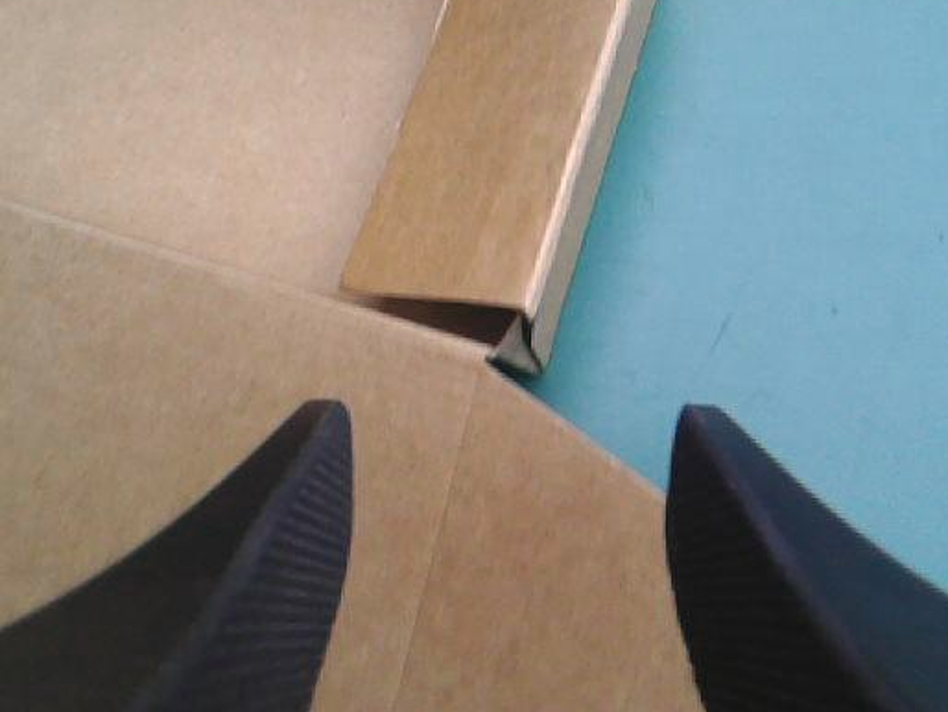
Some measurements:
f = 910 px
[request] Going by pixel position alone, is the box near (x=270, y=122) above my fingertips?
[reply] Yes.
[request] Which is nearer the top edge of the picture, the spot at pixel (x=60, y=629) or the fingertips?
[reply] The fingertips.
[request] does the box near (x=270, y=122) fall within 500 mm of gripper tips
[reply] Yes.
